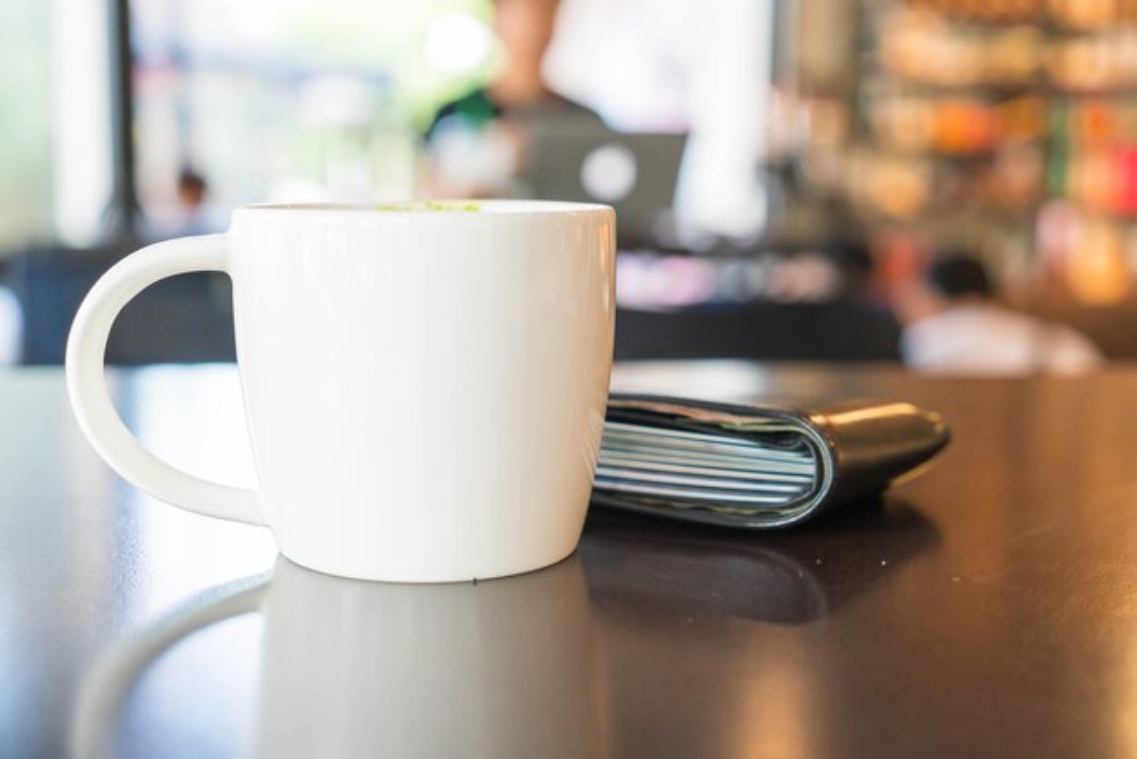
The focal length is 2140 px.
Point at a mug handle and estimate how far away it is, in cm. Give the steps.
Pixel: (98, 394)
Opposite edges: (124, 260), (164, 500)
Apparent span = sqrt((164 - 124)^2 + (500 - 260)^2) = 243 px
Real span ≈ 5.5 cm
Distance = focal length * real span / apparent span = 2140 * 5.5 / 243 = 48.4 cm
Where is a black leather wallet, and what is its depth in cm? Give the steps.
Pixel: (756, 456)
Opposite edges: (596, 471), (949, 438)
Apparent span = sqrt((949 - 596)^2 + (471 - 438)^2) = 355 px
Real span ≈ 8.7 cm
Distance = focal length * real span / apparent span = 2140 * 8.7 / 355 = 52.4 cm
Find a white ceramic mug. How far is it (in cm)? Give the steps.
Pixel: (395, 380)
Opposite edges: (68, 369), (607, 385)
Apparent span = sqrt((607 - 68)^2 + (385 - 369)^2) = 539 px
Real span ≈ 11.7 cm
Distance = focal length * real span / apparent span = 2140 * 11.7 / 539 = 46.5 cm
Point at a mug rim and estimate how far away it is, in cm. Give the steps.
Pixel: (438, 209)
Opposite edges: (238, 209), (612, 209)
Apparent span = 612 - 238 = 374 px
Real span ≈ 8.7 cm
Distance = focal length * real span / apparent span = 2140 * 8.7 / 374 = 49.8 cm
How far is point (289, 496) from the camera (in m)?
0.479
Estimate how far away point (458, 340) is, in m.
0.460
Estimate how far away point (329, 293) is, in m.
0.460
